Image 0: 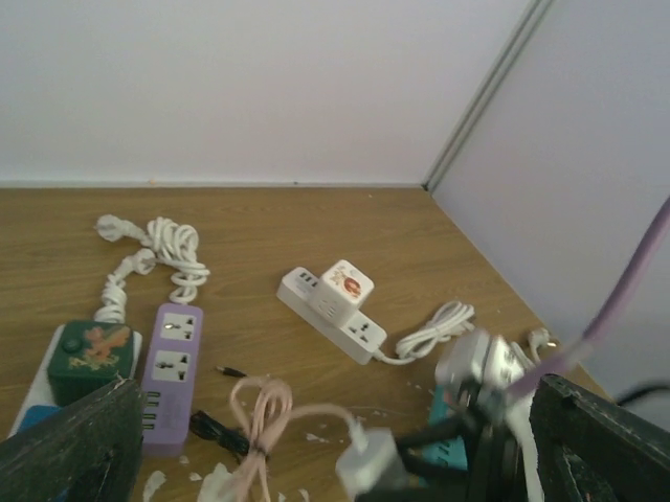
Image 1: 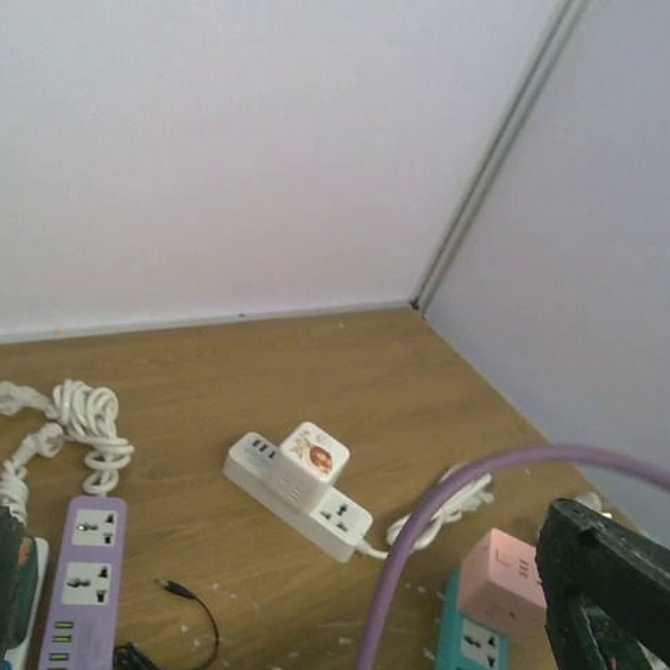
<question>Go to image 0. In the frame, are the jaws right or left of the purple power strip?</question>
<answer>right</answer>
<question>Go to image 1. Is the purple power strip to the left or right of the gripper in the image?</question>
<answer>left</answer>
